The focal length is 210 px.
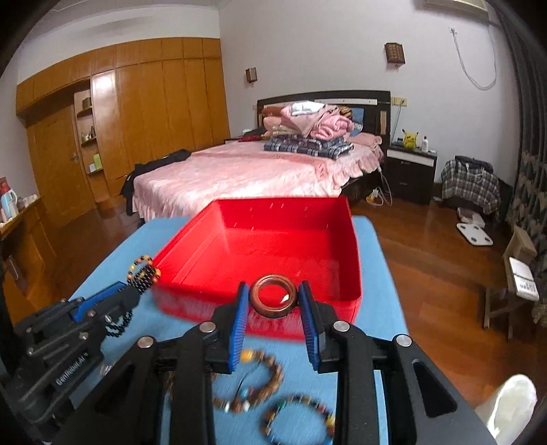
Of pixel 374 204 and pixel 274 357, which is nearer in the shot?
pixel 274 357

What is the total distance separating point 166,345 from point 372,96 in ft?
8.086

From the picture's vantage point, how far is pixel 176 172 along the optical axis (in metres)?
1.226

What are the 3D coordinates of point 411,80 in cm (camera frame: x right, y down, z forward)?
(137.8, -153.4, 133.8)

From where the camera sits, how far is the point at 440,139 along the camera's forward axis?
4.732 feet

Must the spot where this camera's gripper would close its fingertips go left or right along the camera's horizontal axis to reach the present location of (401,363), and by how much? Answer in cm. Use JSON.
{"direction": "right", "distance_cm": 4.3}

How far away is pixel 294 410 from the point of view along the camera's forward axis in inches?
5.38

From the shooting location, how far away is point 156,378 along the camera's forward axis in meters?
0.052

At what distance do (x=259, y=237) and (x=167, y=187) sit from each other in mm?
807

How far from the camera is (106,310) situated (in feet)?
0.340

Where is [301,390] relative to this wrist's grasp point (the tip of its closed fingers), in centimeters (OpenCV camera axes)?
(2.4, 10.9, 2.5)

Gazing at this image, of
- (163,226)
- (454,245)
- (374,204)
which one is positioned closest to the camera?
(163,226)

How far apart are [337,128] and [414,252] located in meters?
0.904

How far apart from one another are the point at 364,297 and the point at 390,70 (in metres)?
2.386

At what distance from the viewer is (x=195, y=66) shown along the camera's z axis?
2.518m

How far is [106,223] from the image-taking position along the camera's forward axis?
2066 mm

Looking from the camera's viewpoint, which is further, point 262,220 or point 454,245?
point 454,245

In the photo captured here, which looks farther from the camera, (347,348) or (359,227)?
(359,227)

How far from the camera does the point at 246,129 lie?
3.234 metres

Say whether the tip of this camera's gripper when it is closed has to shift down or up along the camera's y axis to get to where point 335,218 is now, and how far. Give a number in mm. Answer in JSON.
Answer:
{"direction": "up", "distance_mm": 62}

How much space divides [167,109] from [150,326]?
135.60 inches

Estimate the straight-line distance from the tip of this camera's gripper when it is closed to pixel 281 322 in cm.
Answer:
7.6

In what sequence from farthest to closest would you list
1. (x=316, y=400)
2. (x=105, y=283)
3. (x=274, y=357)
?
(x=105, y=283)
(x=274, y=357)
(x=316, y=400)

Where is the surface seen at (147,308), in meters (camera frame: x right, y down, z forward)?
(-0.183, 0.109, 0.253)

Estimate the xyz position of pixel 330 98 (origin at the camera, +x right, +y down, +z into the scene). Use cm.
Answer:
(66.5, -158.0, 202.1)

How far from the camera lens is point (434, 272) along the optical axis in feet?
2.914

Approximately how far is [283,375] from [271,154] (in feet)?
4.488
